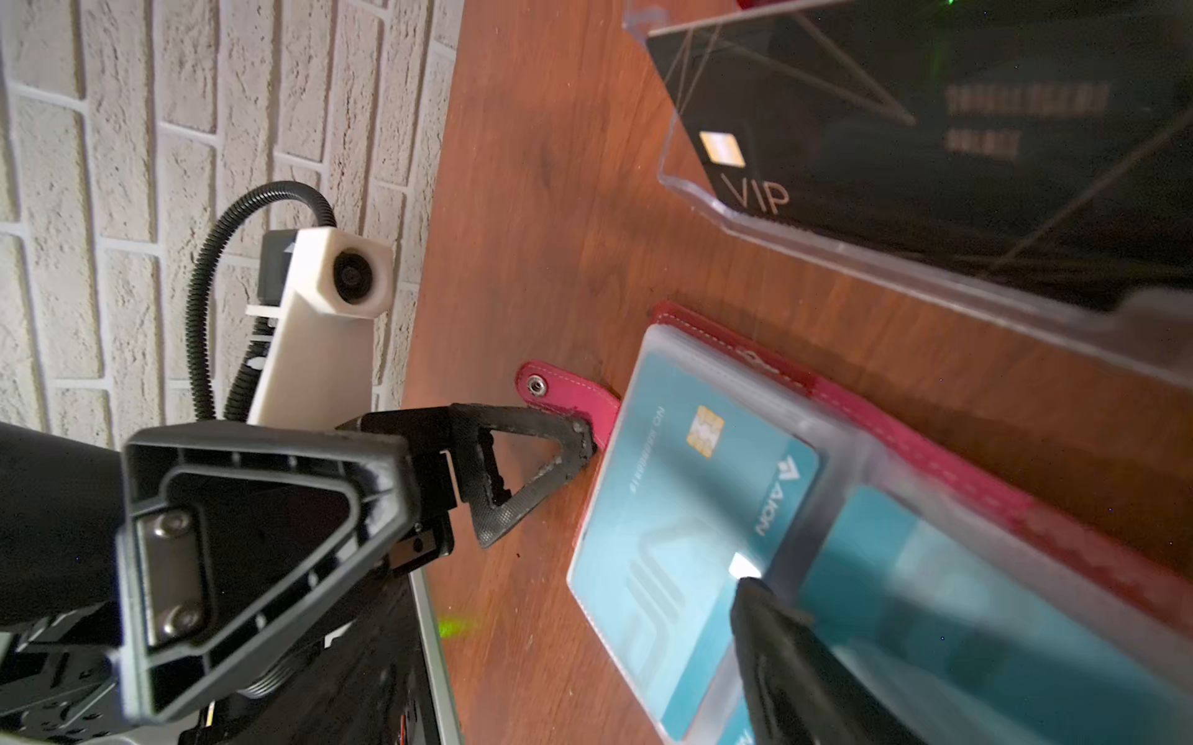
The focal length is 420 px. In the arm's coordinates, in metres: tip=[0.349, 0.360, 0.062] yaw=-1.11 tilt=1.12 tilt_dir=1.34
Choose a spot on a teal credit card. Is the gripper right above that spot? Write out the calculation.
Teal credit card: pixel (706, 479)
Where the gripper would land: (679, 572)
Gap right in the image ≈ 0.011 m
Gap up in the image ≈ 0.025 m
Image right, in the arm's axes = (cos(yaw), sin(yaw)) = (cos(-1.11), sin(-1.11)) = (0.445, -0.896)
Image up, in the arm's axes = (-sin(yaw), cos(yaw)) = (0.896, 0.445)
Move = gap right × image right + gap up × image up = 0.011 × (0.445, -0.896) + 0.025 × (0.896, 0.445) = (0.027, 0.001) m
New position = tip + move = (0.349, 0.360) + (0.027, 0.001) = (0.376, 0.361) m
Length of the move = √(0.027² + 0.001²) = 0.027 m
Lined up (within 0.02 m)? 0.027 ≥ 0.02, so no
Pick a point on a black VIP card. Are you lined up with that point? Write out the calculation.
Black VIP card: pixel (967, 135)
Where the gripper would land: (679, 572)
Gap right in the image ≈ 0.070 m
Gap up in the image ≈ 0.072 m
Image right, in the arm's axes = (cos(yaw), sin(yaw)) = (cos(-1.11), sin(-1.11)) = (0.445, -0.896)
Image up, in the arm's axes = (-sin(yaw), cos(yaw)) = (0.896, 0.445)
Move = gap right × image right + gap up × image up = 0.070 × (0.445, -0.896) + 0.072 × (0.896, 0.445) = (0.096, -0.031) m
New position = tip + move = (0.349, 0.360) + (0.096, -0.031) = (0.445, 0.329) m
Length of the move = √(0.096² + (-0.031)²) = 0.101 m
Lined up (within 0.02 m)? 0.101 ≥ 0.02, so no
